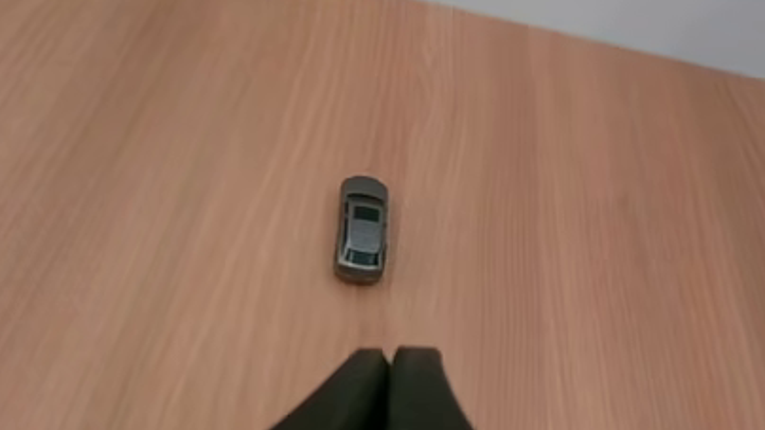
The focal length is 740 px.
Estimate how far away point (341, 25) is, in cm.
52.5
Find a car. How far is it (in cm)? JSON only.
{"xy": [362, 249], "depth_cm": 37.4}
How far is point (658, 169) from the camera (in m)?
0.51
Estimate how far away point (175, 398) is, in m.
0.32
